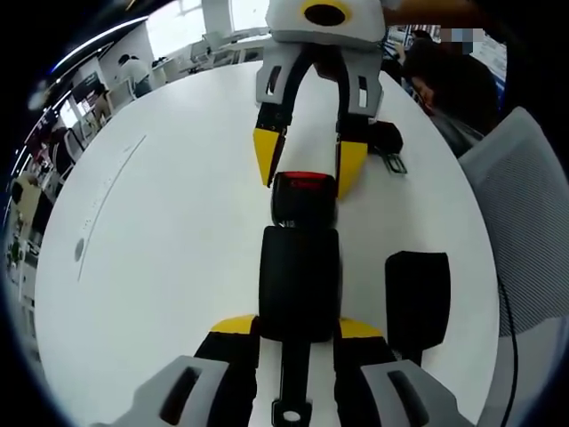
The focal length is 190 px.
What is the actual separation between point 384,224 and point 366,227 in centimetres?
2.0

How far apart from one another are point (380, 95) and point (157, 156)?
286 millimetres

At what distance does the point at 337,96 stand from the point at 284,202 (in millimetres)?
260

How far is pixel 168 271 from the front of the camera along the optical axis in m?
0.143

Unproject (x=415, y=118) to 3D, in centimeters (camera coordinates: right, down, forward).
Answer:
(23.2, -19.8, 25.4)

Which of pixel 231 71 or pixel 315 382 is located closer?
pixel 315 382

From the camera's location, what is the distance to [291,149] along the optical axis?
0.668ft

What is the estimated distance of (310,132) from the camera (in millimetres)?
217

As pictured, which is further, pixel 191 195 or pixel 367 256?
pixel 191 195

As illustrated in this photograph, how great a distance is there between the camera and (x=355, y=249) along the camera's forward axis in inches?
5.98

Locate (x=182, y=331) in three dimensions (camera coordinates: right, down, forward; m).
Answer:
(-0.091, 0.090, 0.121)

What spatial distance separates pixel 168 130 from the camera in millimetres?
243

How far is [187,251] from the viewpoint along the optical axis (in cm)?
15.1

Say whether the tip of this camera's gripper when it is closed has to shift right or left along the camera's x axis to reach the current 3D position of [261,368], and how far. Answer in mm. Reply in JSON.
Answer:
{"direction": "left", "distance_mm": 26}

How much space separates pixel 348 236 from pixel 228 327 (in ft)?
0.387

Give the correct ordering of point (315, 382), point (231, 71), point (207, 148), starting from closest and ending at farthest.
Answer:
point (315, 382)
point (207, 148)
point (231, 71)

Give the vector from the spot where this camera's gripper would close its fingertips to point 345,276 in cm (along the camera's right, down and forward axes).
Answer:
(4.0, -1.8, 2.7)

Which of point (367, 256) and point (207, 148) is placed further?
point (207, 148)

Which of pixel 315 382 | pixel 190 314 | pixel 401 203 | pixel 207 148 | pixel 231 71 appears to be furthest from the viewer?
pixel 231 71

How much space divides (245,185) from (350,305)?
0.145 m

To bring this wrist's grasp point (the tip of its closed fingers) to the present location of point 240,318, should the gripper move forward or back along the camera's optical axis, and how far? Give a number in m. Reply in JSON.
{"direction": "back", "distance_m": 0.019}

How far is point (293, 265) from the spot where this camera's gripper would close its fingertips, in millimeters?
35

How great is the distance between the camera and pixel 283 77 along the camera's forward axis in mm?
116

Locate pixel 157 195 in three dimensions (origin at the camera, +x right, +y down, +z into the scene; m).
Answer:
(-0.157, -0.035, 0.180)

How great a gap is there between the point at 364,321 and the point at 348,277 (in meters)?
0.040

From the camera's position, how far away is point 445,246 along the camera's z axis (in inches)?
5.91

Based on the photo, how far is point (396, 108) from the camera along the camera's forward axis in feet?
0.863
